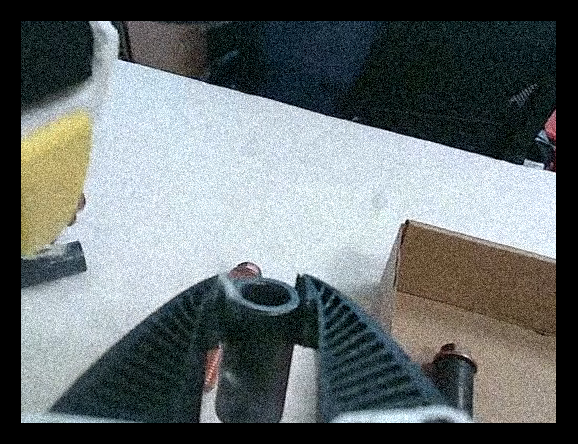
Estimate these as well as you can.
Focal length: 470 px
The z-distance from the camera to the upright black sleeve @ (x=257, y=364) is 4.8 in.
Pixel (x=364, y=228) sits 13.2 in from the camera.
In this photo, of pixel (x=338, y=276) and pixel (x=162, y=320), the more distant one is pixel (x=338, y=276).
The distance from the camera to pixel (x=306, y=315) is 4.8 in.
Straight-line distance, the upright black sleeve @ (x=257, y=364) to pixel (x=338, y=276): 7.0 in.
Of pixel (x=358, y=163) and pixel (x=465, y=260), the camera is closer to pixel (x=465, y=260).
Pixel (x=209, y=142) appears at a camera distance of 15.3 in.
